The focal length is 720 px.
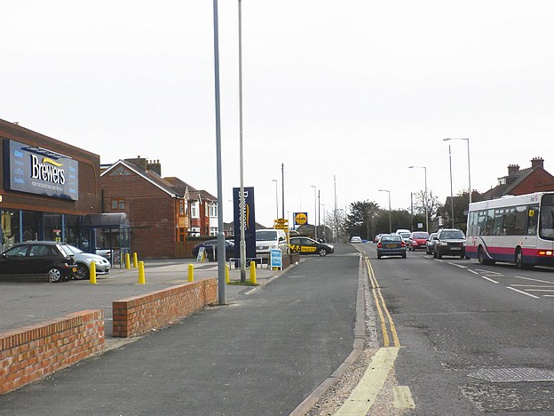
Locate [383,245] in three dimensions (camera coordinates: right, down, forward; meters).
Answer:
(6.61, 2.35, 44.89)

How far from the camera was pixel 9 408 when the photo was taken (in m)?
6.65

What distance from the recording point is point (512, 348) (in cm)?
979

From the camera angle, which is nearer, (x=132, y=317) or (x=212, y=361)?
(x=212, y=361)

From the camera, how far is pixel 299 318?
1404cm

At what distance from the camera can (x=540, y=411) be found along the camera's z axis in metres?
6.37

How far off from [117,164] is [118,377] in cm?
6037

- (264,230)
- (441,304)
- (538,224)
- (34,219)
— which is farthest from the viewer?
(264,230)

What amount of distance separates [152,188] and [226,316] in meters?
52.1

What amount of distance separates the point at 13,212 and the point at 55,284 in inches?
383

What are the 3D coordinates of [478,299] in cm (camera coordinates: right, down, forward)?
(483, 218, 1729)

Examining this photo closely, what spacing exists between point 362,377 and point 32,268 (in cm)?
2069

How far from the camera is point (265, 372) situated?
829cm

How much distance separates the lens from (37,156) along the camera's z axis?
34.9 m

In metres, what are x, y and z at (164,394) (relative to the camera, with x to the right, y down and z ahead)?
(-1.12, 1.86, 7.15)

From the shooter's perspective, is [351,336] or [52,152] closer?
[351,336]

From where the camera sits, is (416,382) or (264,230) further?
(264,230)

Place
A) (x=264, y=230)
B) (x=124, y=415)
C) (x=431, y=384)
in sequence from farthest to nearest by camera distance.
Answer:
(x=264, y=230) > (x=431, y=384) > (x=124, y=415)

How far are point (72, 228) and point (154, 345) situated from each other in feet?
103

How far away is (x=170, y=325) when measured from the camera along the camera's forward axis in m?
13.3

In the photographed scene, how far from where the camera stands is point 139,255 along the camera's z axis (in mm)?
64009

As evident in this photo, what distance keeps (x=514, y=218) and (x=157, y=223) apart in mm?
39924

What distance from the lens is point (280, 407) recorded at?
6.62 m
